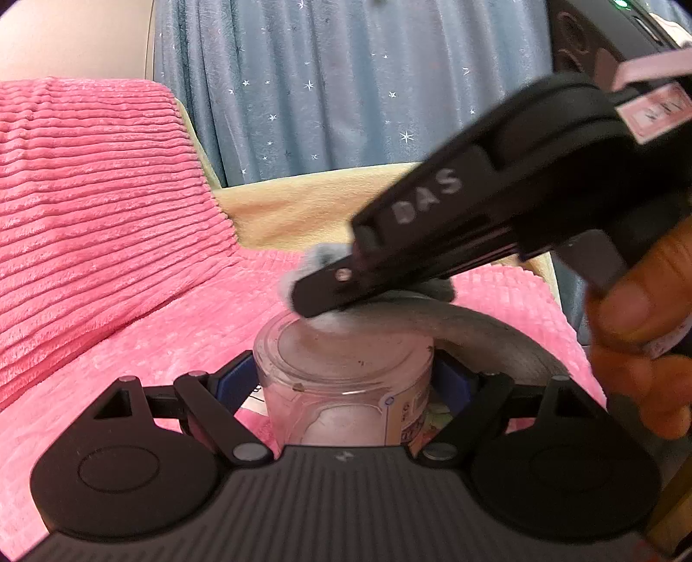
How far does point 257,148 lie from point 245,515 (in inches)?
32.97

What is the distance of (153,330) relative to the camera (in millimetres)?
337

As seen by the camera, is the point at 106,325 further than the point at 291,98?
No

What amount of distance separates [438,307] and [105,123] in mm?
542

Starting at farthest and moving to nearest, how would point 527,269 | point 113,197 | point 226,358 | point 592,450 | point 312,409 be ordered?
point 527,269, point 113,197, point 226,358, point 312,409, point 592,450

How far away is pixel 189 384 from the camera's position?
0.09m

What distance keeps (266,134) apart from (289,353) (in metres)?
0.77

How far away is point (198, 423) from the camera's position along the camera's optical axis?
7.2 centimetres

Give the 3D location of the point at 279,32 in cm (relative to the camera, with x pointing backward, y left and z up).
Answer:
(-61.4, 17.1, 62.8)

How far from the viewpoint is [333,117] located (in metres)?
0.68

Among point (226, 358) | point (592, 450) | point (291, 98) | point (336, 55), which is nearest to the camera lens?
point (592, 450)

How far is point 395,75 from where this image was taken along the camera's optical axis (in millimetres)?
623

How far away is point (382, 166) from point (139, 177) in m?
0.39

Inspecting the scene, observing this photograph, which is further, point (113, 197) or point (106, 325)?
point (113, 197)

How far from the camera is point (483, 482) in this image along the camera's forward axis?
5.0 cm

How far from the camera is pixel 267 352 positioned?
121 millimetres

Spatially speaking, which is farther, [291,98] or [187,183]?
[291,98]

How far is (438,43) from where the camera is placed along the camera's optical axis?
1.830ft

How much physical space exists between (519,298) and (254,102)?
0.74 m

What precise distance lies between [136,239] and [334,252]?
1.273 feet

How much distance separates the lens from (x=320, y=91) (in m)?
0.67

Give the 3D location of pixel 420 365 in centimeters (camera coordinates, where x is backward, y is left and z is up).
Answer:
(-11.0, -2.5, -2.8)

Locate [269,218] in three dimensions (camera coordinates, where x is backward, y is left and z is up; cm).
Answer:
(-57.5, 14.4, 12.1)
